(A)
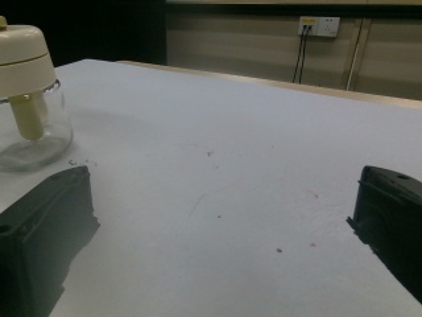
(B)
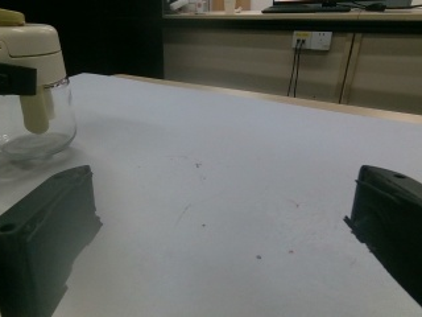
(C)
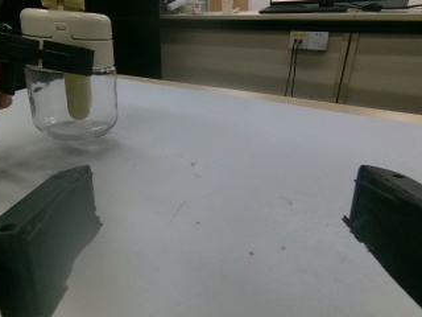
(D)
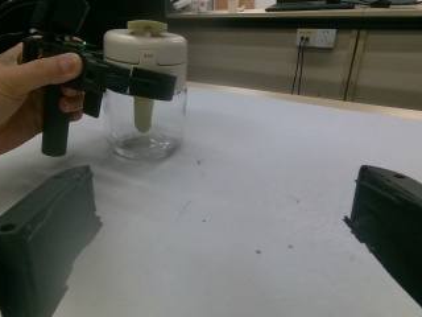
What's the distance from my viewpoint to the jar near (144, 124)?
0.268 meters.
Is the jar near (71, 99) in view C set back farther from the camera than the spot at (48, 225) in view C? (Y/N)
Y.
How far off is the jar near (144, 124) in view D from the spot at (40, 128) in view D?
0.100 meters.
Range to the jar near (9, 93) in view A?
0.216 meters.
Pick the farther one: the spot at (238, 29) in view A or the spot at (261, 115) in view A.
The spot at (238, 29) in view A.
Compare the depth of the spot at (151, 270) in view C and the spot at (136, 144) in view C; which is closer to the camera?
The spot at (151, 270) in view C.
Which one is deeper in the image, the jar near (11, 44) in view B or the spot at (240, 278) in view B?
The jar near (11, 44) in view B.
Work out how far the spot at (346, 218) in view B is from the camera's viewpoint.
0.217 meters.
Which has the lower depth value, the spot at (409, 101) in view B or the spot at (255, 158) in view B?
The spot at (255, 158) in view B.
